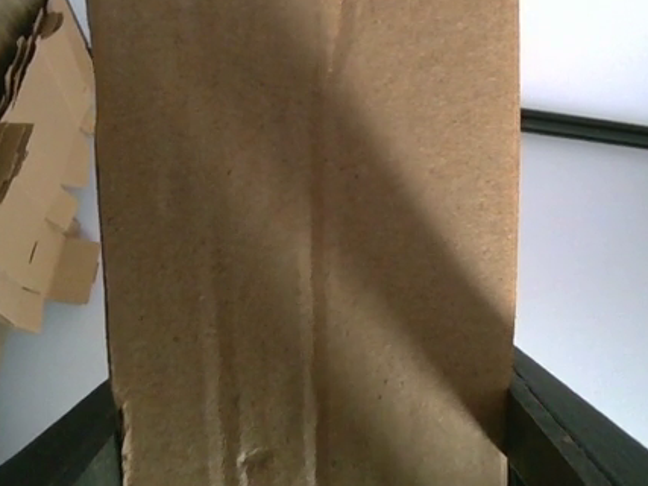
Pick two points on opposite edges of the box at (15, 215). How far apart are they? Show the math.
Real span ~ 31.3 cm
Endpoints: (15, 49), (15, 325)
Span in the image = 325 - 49 = 276 px
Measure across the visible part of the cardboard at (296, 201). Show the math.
Real span ~ 5.0 cm
Endpoints: (100, 201), (516, 201)
Span in the image = 516 - 100 = 416 px
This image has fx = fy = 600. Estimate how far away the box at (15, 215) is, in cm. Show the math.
Depth = focal length * real span / span in the image = 600 * 31.3 / 276 = 68.0 cm
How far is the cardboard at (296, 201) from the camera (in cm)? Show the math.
Depth = focal length * real span / span in the image = 600 * 5.0 / 416 = 7.2 cm
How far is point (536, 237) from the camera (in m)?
0.890
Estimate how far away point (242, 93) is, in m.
0.069
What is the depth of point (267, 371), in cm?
7.2
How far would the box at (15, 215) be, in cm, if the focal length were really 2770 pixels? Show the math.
Depth = focal length * real span / span in the image = 2770 * 31.3 / 276 = 314.1 cm
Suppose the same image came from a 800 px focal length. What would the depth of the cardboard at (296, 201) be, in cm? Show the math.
Depth = focal length * real span / span in the image = 800 * 5.0 / 416 = 9.6 cm
